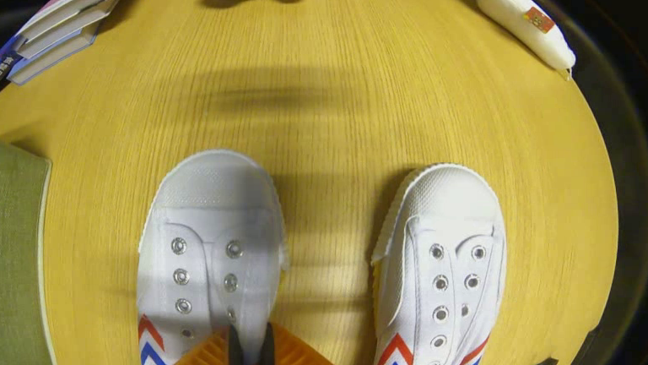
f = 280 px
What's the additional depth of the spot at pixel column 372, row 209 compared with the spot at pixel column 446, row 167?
1.3 inches
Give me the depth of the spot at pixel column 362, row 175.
7.7 inches
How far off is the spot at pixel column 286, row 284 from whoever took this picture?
6.6 inches
